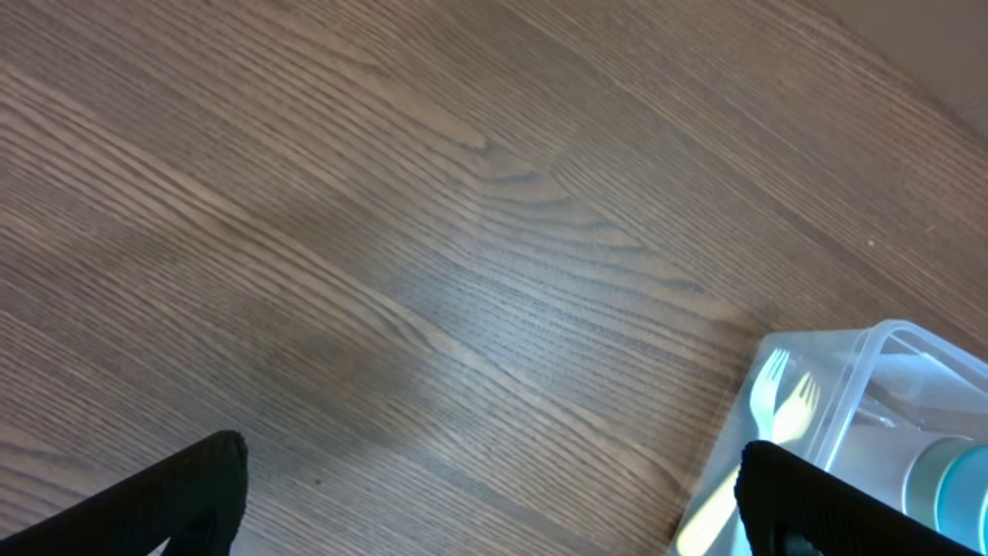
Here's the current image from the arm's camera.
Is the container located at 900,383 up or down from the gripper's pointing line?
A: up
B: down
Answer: B
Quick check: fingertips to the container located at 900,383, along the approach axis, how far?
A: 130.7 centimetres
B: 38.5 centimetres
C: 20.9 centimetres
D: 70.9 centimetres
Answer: C
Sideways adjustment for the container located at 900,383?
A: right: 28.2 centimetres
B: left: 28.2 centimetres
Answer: A
